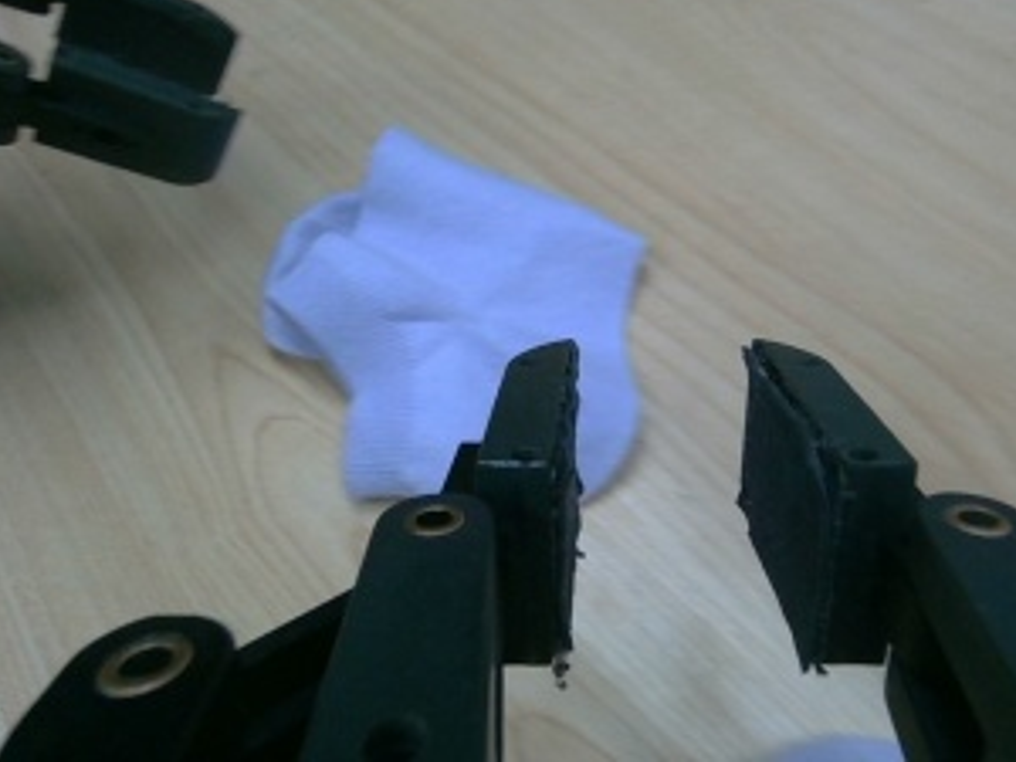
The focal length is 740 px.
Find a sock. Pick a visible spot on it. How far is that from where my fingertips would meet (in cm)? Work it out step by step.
Where the fingertips would meet: pixel (659, 398), depth ≈ 11.2 cm
Sock: pixel (445, 269), depth ≈ 19.5 cm
Ahead = object depth - fingertip depth = 19.5 - 11.2 = 8.3 cm
Right of the fingertips ≈ -5.0 cm
Down from the fingertips ≈ -2.9 cm
Total distance = √(ahead² + right² + down²) = √(8.3² + (-5.0)² + (-2.9)²) = 10.1 cm
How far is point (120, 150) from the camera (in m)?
0.177
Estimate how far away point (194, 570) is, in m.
0.166
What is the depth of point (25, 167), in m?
0.250
